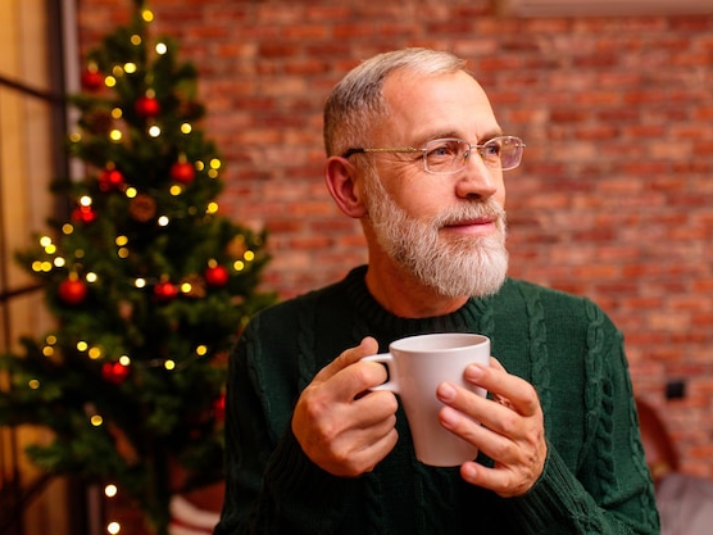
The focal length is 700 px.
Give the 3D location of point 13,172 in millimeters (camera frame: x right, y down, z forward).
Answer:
(-1344, -372, 2733)

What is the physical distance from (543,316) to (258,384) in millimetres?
502

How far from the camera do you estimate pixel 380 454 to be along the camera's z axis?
83 centimetres

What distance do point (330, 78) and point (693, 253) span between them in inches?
72.4

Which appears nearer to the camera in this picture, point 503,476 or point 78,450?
point 503,476

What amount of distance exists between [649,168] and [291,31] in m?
1.73

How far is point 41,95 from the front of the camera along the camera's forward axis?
304 cm

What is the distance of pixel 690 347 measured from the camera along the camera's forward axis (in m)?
3.25

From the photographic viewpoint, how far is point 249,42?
312 centimetres

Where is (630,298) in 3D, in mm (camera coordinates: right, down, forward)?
(1265, 142, 3235)

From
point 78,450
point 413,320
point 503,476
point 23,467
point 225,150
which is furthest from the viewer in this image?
point 225,150

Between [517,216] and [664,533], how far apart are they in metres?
1.43

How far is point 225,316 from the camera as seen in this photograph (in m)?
2.22

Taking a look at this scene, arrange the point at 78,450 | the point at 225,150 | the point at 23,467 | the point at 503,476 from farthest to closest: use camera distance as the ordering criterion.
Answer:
the point at 225,150
the point at 23,467
the point at 78,450
the point at 503,476

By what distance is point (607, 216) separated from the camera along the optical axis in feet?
10.5

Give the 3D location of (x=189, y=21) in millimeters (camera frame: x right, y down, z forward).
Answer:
(-744, -1095, 3107)

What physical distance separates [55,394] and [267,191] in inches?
55.1

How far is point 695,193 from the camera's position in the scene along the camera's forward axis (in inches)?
126

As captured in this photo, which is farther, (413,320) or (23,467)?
(23,467)

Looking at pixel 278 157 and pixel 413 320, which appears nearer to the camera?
pixel 413 320

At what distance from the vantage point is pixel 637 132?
317 centimetres

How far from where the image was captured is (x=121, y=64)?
90.2 inches

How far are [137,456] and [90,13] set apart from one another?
1.96 m
